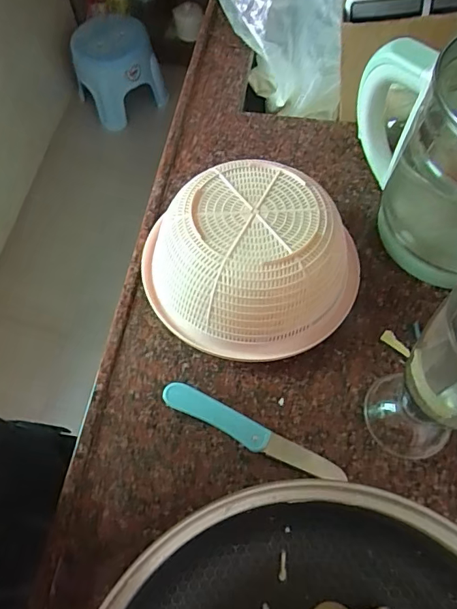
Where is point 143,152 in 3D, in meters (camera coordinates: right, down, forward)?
(-0.285, -0.511, 1.570)

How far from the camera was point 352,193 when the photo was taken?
20.55 inches

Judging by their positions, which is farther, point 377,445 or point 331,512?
point 377,445

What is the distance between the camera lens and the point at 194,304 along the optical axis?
408mm

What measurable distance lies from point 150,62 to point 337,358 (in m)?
1.402

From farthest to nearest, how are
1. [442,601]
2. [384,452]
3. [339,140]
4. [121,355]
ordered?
[339,140] → [121,355] → [384,452] → [442,601]

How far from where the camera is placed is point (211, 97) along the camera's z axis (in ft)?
1.924

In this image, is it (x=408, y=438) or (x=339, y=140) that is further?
(x=339, y=140)

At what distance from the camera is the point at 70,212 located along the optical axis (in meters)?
1.359

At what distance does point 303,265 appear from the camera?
0.382 meters

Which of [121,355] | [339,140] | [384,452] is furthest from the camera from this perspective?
[339,140]

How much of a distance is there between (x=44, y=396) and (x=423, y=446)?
1.150 m

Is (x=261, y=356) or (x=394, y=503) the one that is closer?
(x=394, y=503)

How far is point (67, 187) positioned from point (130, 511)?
1222mm

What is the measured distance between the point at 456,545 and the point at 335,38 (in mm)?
540

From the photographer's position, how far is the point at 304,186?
16.43 inches

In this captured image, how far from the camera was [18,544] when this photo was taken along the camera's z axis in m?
0.463

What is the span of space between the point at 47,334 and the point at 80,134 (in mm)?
735

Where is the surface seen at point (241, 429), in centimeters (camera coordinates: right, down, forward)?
(1.1, 10.7, 40.4)

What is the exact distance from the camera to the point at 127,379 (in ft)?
1.425

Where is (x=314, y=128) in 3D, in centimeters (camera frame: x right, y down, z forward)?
(10.2, -21.0, 56.2)

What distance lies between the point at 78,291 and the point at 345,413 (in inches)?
40.70

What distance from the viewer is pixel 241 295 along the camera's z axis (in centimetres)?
38.3
